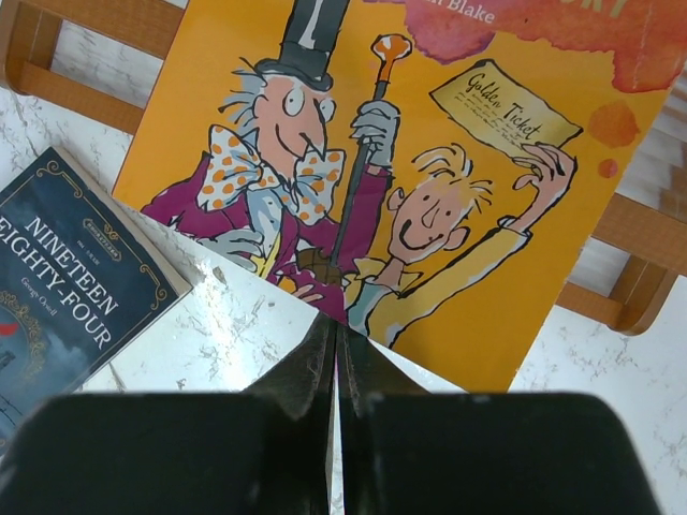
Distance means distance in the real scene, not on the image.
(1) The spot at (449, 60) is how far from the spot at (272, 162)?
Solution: They're about 5.3cm apart.
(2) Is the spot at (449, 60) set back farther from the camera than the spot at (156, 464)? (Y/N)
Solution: Y
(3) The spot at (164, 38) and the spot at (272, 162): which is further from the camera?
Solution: Farther: the spot at (164, 38)
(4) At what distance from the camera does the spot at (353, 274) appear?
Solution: Somewhere near 11.5cm.
